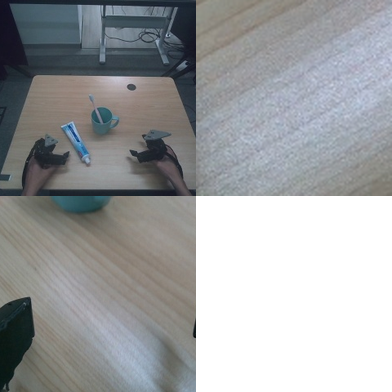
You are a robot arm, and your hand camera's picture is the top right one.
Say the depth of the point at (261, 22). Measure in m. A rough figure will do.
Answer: 0.11
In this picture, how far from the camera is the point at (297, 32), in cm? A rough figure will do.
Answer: 11
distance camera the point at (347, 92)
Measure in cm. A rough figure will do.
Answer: 10
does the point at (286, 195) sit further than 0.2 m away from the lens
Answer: no
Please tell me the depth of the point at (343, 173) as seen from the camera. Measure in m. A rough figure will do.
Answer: 0.10
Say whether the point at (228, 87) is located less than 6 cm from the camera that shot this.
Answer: no
